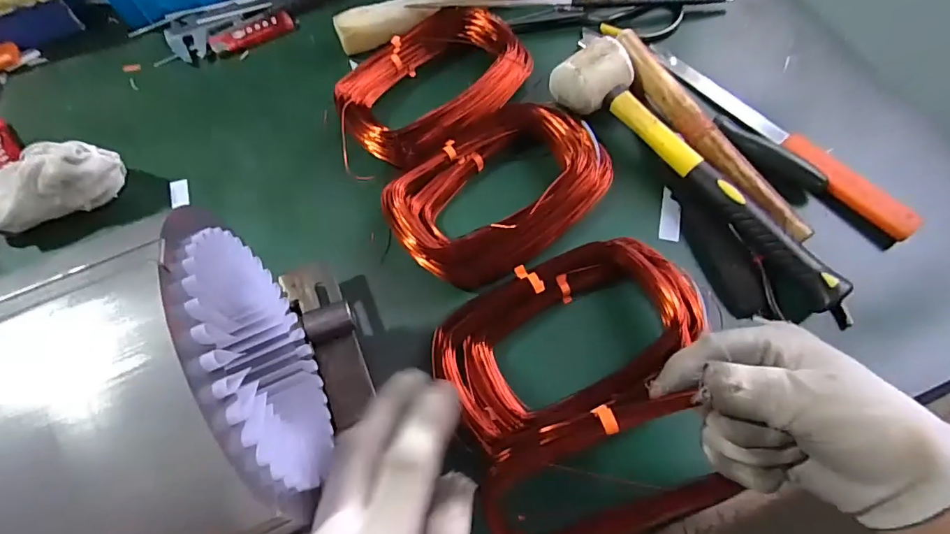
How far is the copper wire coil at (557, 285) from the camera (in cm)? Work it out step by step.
Edges: (433, 374), (692, 279)
Actual span across the view: about 19.5 cm
Apparent span = sqrt((692 - 433)^2 + (374 - 279)^2) = 276 px
Focal length: about 480 px
Depth = focal length * actual span / apparent span = 480 * 19.5 / 276 = 33.9 cm
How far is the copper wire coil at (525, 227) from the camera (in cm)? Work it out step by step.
Edges: (411, 256), (589, 129)
Actual span across the view: about 17.6 cm
Apparent span = sqrt((589 - 411)^2 + (256 - 129)^2) = 219 px
Depth = focal length * actual span / apparent span = 480 * 17.6 / 219 = 38.6 cm
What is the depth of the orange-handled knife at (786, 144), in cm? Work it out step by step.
Edges: (657, 60), (921, 225)
Actual span across the view: about 27.7 cm
Apparent span = sqrt((921 - 657)^2 + (225 - 60)^2) = 311 px
Depth = focal length * actual span / apparent span = 480 * 27.7 / 311 = 42.8 cm
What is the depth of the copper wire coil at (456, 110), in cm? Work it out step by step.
Edges: (342, 133), (505, 22)
Actual span across the view: about 18.0 cm
Apparent span = sqrt((505 - 342)^2 + (133 - 22)^2) = 197 px
Depth = focal length * actual span / apparent span = 480 * 18.0 / 197 = 43.9 cm
